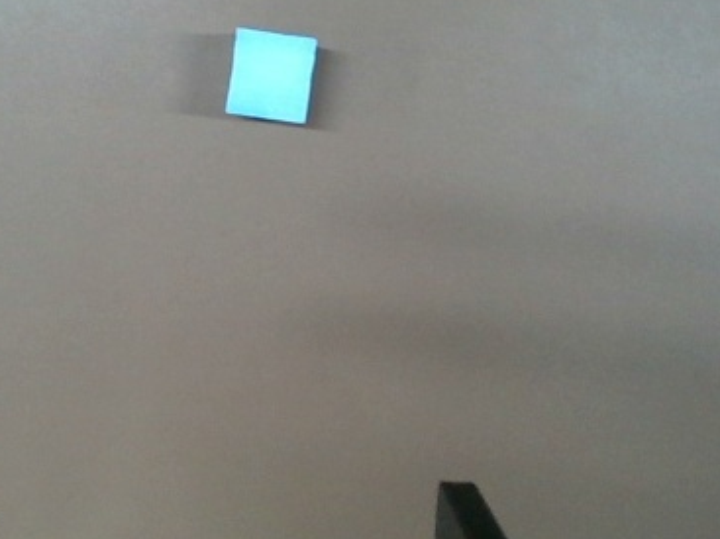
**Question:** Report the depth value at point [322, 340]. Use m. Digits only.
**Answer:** 0.657

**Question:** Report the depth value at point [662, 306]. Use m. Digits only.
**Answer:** 0.693

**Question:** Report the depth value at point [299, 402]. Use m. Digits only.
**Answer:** 0.666

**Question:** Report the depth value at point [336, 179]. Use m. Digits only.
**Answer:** 0.629

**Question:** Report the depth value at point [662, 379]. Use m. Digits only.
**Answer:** 0.708

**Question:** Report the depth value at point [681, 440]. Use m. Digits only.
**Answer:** 0.723

